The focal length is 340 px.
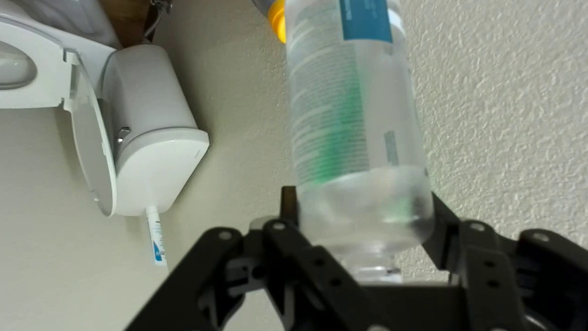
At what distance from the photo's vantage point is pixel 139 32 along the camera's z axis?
4.538 ft

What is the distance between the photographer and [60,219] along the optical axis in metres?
1.191

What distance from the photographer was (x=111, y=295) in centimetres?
117.3

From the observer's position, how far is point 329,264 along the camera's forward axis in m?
0.094

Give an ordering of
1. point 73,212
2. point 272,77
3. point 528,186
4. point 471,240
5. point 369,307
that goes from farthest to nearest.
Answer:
1. point 73,212
2. point 272,77
3. point 528,186
4. point 471,240
5. point 369,307

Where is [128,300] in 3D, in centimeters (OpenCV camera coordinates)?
(-57.5, 47.1, 119.1)

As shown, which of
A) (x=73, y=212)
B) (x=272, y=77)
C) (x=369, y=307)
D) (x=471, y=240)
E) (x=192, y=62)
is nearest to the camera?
(x=369, y=307)

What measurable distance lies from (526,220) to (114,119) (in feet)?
3.134

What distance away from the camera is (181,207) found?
46.25 inches

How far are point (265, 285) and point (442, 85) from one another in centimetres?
37.4

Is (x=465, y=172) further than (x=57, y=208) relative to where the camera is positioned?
No

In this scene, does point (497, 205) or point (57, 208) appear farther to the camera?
point (57, 208)

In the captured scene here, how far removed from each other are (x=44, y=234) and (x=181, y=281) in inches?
53.04

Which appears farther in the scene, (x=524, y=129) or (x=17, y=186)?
(x=17, y=186)

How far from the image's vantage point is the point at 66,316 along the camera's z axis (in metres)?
1.095

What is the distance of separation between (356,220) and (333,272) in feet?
0.132

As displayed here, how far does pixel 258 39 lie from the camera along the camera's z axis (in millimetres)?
743

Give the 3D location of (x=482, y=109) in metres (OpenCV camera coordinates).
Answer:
(0.209, -0.063, 0.380)

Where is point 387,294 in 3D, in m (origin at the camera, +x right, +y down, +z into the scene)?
(0.025, 0.035, 0.091)

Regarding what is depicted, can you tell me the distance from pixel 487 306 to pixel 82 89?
1.093m

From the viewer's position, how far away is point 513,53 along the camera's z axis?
0.357 meters

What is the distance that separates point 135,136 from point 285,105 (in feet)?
1.366

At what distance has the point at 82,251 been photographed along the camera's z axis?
1.184 metres
